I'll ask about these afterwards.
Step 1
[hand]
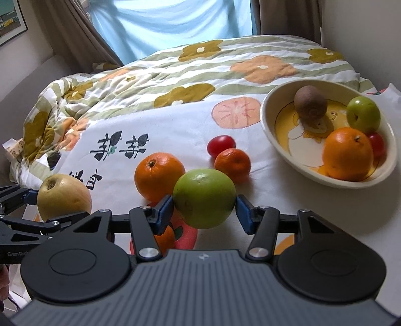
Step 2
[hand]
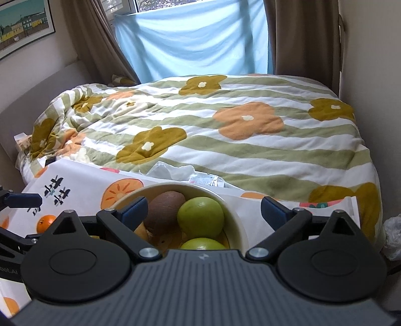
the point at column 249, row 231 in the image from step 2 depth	22 cm
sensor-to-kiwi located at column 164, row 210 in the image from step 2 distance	22 cm
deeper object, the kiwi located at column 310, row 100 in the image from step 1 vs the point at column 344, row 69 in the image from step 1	the point at column 344, row 69 in the image from step 1
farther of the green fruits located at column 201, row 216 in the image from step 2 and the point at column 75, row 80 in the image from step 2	the point at column 75, row 80 in the image from step 2
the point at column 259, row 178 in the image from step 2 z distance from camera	50 cm
